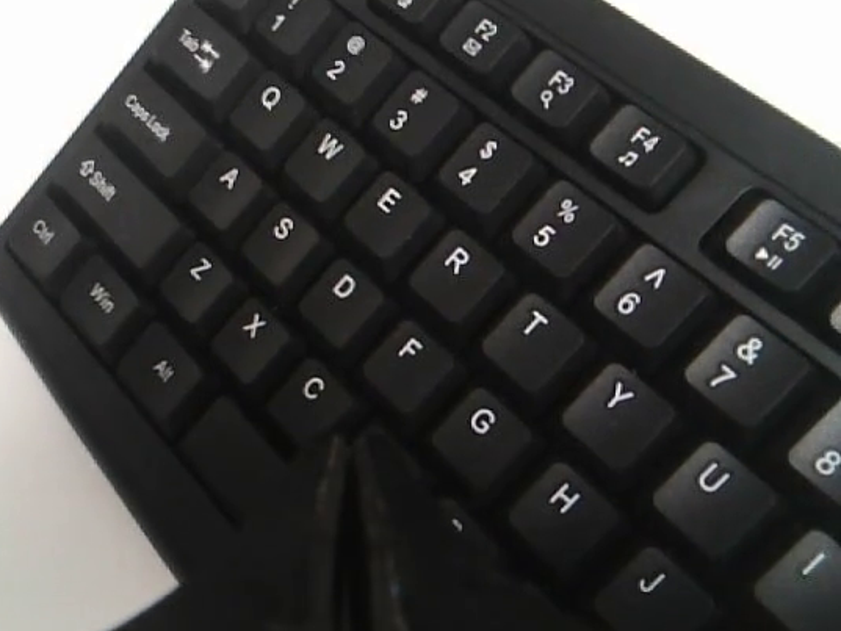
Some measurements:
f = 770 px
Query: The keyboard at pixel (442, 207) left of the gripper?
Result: no
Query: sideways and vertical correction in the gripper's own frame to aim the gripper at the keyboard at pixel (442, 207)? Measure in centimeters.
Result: right: 2.0 / up: 4.0
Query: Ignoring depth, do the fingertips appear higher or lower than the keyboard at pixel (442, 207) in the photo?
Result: lower
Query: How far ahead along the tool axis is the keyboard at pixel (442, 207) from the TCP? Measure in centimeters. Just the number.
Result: 5.2
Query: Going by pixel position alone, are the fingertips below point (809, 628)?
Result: no
